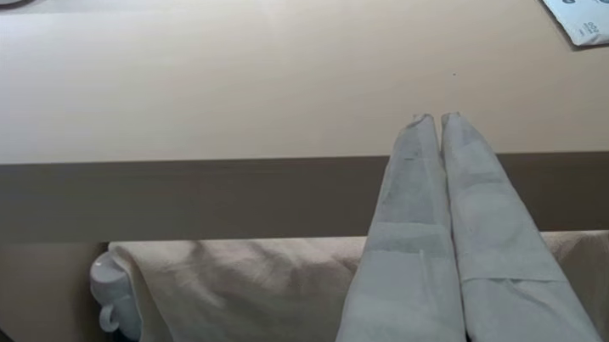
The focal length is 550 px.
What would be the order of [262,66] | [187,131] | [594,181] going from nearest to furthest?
[594,181], [187,131], [262,66]

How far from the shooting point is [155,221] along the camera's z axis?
471 millimetres

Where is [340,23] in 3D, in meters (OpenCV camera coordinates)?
(0.034, -0.140, 0.521)

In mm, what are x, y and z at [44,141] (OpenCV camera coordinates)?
(-192, -23, 449)

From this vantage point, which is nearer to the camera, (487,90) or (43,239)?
(487,90)

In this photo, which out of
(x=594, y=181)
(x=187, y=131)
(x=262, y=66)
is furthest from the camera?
(x=262, y=66)

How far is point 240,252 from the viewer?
756mm

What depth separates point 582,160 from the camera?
37.2 cm

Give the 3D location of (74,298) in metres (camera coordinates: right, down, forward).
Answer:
(-0.291, 0.163, 0.763)

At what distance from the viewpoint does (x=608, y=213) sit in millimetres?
409

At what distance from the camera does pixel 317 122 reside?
1.389 ft

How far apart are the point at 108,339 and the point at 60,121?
468 millimetres

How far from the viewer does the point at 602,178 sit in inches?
15.07

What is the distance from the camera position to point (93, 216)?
1.557 feet

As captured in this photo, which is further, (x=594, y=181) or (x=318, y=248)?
(x=318, y=248)

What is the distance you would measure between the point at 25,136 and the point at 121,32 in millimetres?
145

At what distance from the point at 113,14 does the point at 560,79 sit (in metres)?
0.428

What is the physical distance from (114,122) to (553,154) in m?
0.333

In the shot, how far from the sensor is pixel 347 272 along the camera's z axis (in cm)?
72.2

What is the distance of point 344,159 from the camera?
1.298 ft

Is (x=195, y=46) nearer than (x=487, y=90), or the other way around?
(x=487, y=90)

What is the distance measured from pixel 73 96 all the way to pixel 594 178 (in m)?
0.419

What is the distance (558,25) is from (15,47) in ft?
1.648
